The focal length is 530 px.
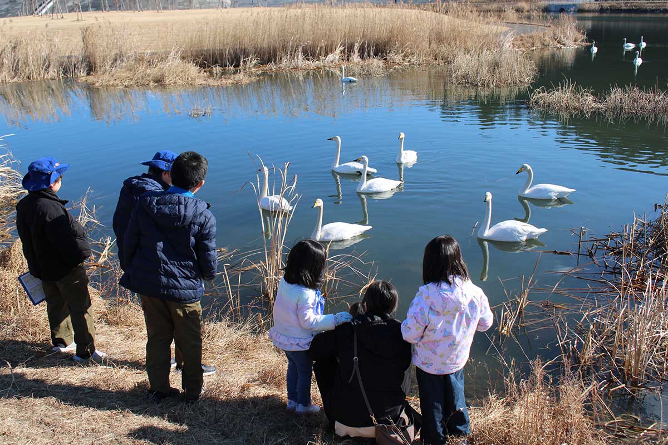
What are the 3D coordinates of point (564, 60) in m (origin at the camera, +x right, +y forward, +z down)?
(11.64, 26.81, -8.14)

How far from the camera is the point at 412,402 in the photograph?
4.34 m

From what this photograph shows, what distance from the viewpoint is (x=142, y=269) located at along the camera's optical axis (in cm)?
357

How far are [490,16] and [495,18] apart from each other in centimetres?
57

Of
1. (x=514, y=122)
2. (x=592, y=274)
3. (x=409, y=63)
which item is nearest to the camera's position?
(x=592, y=274)

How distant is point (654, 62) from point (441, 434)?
28.0 metres

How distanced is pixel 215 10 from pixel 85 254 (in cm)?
5662

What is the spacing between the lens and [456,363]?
3342mm

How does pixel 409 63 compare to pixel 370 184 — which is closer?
pixel 370 184

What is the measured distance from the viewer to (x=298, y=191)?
10.7m

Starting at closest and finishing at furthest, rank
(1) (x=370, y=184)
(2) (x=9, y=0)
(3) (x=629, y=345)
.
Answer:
(3) (x=629, y=345) < (1) (x=370, y=184) < (2) (x=9, y=0)

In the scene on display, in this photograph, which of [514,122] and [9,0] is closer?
[514,122]

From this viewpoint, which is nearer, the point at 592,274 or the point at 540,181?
the point at 592,274

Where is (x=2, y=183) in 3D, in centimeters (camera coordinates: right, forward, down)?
(-642, 1029, -75)

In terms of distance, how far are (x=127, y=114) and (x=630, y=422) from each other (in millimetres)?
16775

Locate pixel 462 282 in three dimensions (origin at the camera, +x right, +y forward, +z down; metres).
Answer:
(0.79, 3.29, 0.37)

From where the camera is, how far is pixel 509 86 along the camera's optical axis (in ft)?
65.5

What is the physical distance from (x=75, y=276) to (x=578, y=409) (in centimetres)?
382

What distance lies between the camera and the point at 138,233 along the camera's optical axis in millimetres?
3594

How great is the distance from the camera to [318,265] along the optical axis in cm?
355

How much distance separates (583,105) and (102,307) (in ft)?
49.0

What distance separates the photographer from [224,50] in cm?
2555

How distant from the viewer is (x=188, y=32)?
27.1 metres
